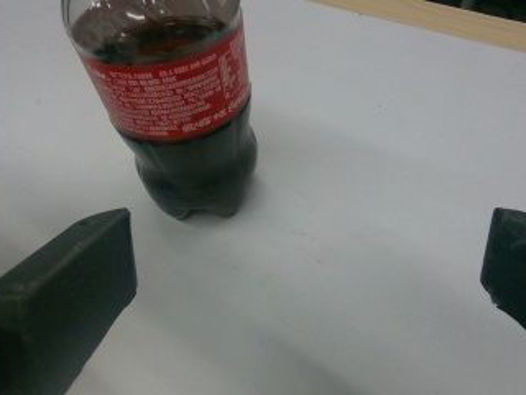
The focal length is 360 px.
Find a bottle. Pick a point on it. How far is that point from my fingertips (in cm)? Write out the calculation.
Where the fingertips would meet: pixel (301, 224), depth: about 11.2 cm
Bottle: pixel (161, 46), depth: about 11.9 cm
Ahead = object depth - fingertip depth = 11.9 - 11.2 = 0.7 cm
Right of the fingertips: about -4.6 cm
Down from the fingertips: about -5.9 cm
Distance = sqrt(ahead^2 + right^2 + down^2) = sqrt(0.7^2 + (-4.6)^2 + (-5.9)^2) = 7.5 cm
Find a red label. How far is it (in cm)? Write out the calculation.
Location: (171, 101)
Edge pixels: (104, 103), (247, 73)
Size in pixels = sqrt((247 - 104)^2 + (103 - 73)^2) = 146 px
Real size: about 5.7 cm
Distance from the camera = focal length * real size / size in pixels = 360 * 5.7 / 146 = 14.1 cm
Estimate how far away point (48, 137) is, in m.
0.236
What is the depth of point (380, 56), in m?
0.273
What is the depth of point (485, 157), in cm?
20.5
